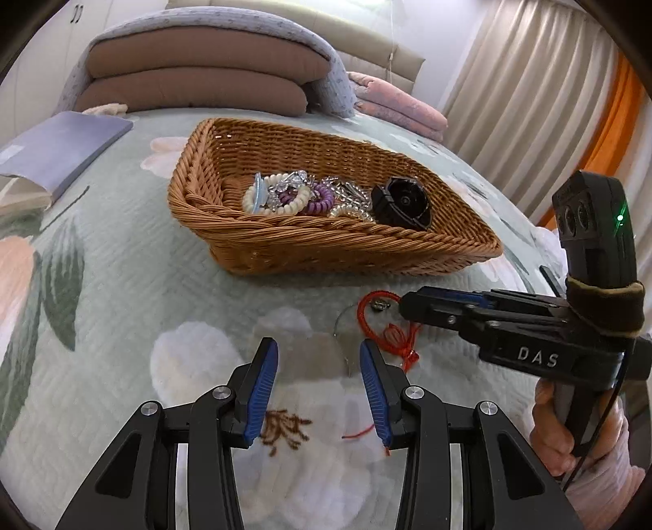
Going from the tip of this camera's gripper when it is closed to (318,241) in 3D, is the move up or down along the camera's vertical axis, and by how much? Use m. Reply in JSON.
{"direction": "up", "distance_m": 0.052}

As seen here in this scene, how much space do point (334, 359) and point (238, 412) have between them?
81mm

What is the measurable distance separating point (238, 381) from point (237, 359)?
0.135 ft

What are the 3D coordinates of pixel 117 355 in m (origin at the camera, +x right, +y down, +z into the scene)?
(-0.109, 0.041, 0.098)

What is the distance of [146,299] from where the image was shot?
126 millimetres

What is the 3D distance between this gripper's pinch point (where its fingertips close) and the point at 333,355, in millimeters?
19

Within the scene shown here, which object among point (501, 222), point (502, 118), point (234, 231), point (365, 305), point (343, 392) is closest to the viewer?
point (234, 231)

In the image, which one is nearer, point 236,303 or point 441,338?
point 236,303

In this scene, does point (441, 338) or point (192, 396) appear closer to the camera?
point (192, 396)

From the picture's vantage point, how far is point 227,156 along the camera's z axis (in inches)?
8.41

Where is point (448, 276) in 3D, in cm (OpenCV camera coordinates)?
(13.4, -0.3, 24.1)

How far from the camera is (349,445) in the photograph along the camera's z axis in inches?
4.32

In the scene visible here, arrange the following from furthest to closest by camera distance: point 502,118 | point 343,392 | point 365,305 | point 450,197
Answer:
point 502,118, point 450,197, point 365,305, point 343,392

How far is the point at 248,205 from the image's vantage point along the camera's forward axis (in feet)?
0.584

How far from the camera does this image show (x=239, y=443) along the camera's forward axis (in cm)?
6.4

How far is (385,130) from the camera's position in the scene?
0.816 m

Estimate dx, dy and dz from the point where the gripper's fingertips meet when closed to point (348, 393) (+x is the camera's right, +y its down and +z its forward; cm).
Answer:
(1.6, 2.9, 0.1)

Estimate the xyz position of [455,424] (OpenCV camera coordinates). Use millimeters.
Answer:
(44, 48, 64)

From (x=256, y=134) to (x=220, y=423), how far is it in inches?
9.62

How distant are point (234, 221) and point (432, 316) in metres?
0.118

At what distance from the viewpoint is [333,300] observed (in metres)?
0.173

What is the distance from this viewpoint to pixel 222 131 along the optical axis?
7.80 inches

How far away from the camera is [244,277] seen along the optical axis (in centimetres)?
16.2

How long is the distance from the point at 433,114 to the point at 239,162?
141.3cm

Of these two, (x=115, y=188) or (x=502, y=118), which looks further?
(x=502, y=118)

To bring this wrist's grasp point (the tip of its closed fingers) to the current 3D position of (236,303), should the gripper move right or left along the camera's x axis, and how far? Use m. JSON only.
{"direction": "left", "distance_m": 0.051}

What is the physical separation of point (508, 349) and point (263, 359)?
10.5 cm
